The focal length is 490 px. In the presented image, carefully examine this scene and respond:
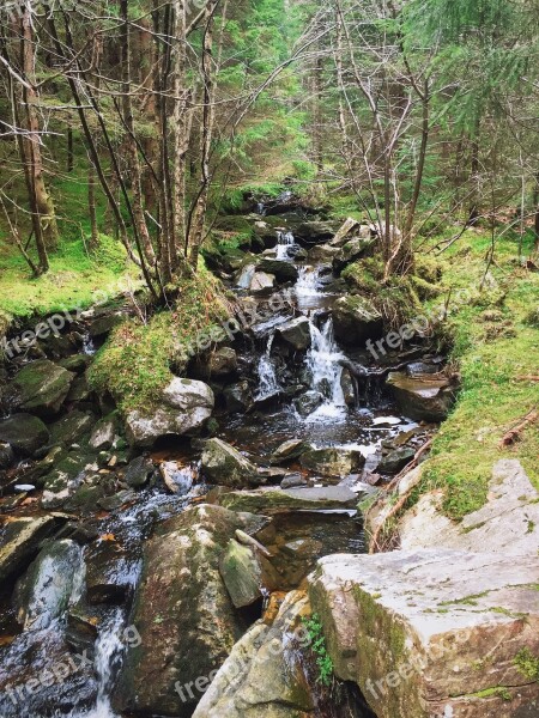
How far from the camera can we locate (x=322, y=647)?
259 cm

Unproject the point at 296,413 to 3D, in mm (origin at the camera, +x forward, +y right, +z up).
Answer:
(8250, 455, -921)

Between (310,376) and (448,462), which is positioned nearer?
(448,462)

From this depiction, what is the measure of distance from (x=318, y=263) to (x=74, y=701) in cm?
1230

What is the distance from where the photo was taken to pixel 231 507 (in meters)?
5.23

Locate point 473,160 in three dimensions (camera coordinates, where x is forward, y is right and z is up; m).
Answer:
(12.86, 5.38, 5.22)

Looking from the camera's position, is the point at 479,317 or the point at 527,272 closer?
the point at 479,317

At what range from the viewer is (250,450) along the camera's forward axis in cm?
702

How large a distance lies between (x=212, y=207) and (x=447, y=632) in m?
15.6

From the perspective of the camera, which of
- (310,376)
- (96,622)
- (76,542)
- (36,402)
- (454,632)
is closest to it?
(454,632)

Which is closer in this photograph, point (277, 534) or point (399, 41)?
point (277, 534)

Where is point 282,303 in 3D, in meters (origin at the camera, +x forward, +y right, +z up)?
(11.26, 0.29, 1.28)

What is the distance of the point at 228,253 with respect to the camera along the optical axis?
14.1 m

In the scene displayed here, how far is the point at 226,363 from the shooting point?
8.20 metres

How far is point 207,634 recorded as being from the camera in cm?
360

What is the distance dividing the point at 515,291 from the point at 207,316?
18.4 feet

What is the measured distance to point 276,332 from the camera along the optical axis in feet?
30.9

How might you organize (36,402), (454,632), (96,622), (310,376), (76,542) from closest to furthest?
(454,632) → (96,622) → (76,542) → (36,402) → (310,376)

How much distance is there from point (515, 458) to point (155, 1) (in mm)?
6975

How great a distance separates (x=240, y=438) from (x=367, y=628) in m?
5.22

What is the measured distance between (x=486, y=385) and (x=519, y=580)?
409 cm

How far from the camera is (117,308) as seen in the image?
9.71 m

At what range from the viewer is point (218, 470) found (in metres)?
6.10
